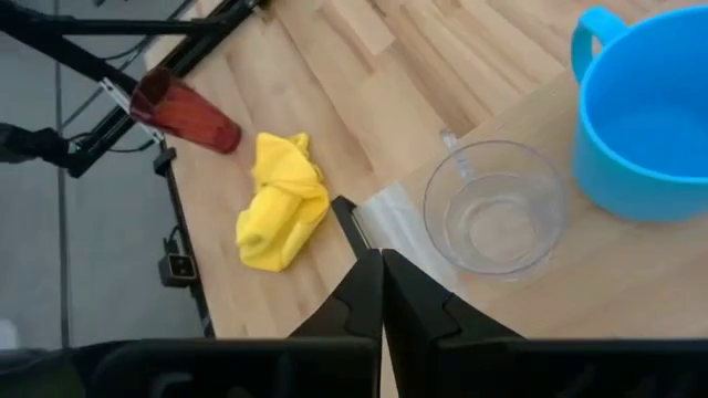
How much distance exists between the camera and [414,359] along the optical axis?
0.074 meters

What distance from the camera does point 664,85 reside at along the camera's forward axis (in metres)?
0.203

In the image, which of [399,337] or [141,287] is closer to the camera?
[399,337]

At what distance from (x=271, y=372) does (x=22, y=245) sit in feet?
11.952

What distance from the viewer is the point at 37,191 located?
283.4 centimetres

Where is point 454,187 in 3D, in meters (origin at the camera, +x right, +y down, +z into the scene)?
(0.081, -0.011, 0.283)

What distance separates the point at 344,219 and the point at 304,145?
282 mm

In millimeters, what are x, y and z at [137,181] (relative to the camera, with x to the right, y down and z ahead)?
(-1376, -126, 2287)

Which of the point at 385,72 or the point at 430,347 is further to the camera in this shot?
the point at 385,72

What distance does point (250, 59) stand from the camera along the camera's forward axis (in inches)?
26.68

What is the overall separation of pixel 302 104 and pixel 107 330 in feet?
6.896

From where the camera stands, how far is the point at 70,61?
631 millimetres

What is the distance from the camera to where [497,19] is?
1.550 feet

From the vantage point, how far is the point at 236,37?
2.359 ft

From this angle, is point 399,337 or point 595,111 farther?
point 595,111

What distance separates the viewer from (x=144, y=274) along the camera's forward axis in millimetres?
1994

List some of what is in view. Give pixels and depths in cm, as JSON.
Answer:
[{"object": "mug", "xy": [648, 122], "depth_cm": 22.4}, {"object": "cup", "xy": [493, 210], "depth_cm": 26.4}]

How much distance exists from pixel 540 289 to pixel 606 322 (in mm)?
40
